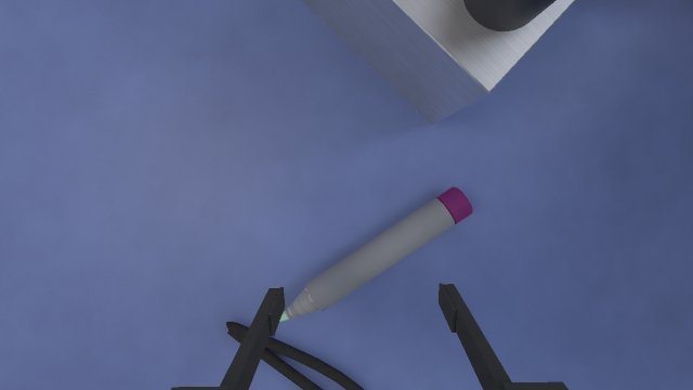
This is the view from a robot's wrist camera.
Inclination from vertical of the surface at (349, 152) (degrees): 90°
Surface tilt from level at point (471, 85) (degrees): 89°
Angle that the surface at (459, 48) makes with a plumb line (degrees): 90°
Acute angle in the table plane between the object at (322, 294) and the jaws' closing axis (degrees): 32°
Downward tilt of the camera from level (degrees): 87°
